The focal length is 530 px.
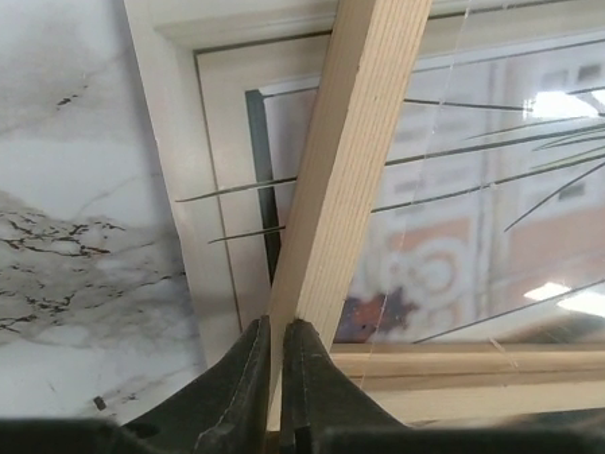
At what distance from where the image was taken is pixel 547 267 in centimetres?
20.6

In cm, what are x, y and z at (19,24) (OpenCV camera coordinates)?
(-6.4, -4.5, 12.2)

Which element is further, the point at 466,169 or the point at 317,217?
the point at 466,169

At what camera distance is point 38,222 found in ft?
0.46

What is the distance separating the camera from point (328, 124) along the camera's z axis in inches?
5.52

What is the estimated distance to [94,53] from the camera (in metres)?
0.13

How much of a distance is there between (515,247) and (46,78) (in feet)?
0.53

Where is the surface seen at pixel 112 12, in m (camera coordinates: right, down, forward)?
(-0.045, -0.050, 0.127)

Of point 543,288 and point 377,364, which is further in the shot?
point 543,288

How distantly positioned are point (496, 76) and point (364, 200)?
6.3 centimetres

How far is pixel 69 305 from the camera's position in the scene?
150 millimetres

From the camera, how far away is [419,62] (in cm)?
15.5

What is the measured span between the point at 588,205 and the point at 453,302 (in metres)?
0.06

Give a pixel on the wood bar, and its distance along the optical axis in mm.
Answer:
(361, 140), 136 mm

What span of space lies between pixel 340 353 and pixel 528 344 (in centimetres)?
8.9

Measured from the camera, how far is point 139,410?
6.78 inches

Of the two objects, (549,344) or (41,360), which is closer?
(41,360)

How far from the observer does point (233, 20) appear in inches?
5.34
